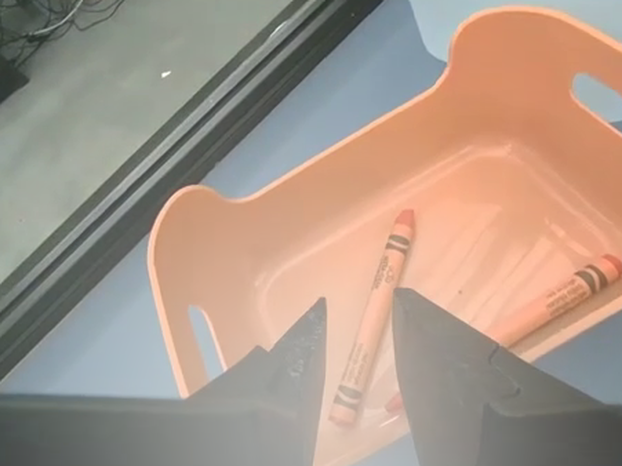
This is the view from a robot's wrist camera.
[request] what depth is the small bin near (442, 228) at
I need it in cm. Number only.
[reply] 18.1
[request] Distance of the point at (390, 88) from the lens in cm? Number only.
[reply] 23.0
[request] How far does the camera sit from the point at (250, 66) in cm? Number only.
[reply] 24.5
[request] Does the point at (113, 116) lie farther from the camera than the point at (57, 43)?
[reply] No
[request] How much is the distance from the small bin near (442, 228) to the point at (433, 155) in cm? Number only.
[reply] 3.2
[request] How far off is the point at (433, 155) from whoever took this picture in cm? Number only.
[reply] 19.0
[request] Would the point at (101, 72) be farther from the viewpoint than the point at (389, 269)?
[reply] Yes
